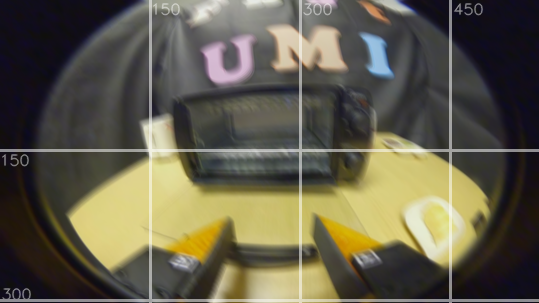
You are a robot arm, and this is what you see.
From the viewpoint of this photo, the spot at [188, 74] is 684 mm away.
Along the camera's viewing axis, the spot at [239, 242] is 173 mm out.
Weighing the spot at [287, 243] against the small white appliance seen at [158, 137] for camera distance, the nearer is the spot at [287, 243].
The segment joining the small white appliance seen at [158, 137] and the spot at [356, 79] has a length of 840 mm.
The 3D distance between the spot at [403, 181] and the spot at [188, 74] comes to 1029 mm.
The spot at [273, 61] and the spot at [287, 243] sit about 748 mm from each other.
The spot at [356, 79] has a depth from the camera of 587 mm.
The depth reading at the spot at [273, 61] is 612 mm.
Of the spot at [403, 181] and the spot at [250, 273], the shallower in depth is the spot at [250, 273].
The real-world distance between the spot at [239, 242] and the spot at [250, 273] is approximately 53 mm.
